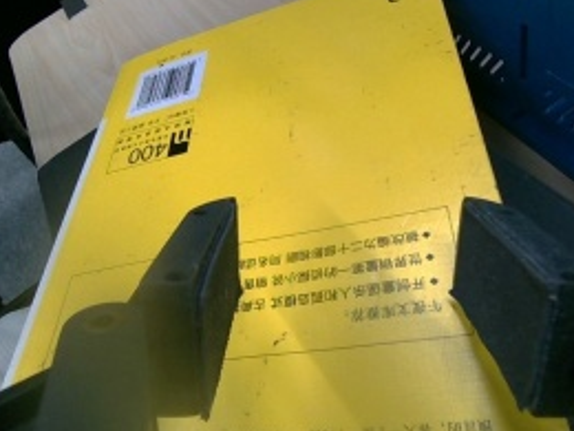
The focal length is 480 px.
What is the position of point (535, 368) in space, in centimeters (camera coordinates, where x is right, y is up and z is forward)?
(3.6, -2.2, 6.9)

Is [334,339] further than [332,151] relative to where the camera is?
No

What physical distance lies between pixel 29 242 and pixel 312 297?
4.940ft

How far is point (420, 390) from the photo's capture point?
8.6cm

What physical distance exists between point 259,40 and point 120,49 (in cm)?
23.6

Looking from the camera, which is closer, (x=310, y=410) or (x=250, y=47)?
(x=310, y=410)

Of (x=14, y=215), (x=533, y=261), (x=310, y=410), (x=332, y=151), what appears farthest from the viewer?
(x=14, y=215)

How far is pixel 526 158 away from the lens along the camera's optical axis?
0.181m

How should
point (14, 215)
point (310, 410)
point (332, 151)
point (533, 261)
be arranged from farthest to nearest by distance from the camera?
1. point (14, 215)
2. point (332, 151)
3. point (310, 410)
4. point (533, 261)

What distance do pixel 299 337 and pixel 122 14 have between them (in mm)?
371

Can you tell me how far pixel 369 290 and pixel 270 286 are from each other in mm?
25

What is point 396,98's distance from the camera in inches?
5.72

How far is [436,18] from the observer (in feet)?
0.528

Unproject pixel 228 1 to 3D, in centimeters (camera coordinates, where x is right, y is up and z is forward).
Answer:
(-4.1, 15.3, 34.0)

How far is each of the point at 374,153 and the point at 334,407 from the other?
3.02 inches

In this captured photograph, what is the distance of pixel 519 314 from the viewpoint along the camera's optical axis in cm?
7.2

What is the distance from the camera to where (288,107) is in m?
0.140

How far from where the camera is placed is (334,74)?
138mm

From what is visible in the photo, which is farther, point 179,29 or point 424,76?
point 179,29

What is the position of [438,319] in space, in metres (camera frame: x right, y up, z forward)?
(0.029, -0.020, 0.092)

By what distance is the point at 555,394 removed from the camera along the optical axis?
0.070 metres

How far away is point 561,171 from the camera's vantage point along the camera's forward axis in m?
0.173

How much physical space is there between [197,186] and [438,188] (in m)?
0.082
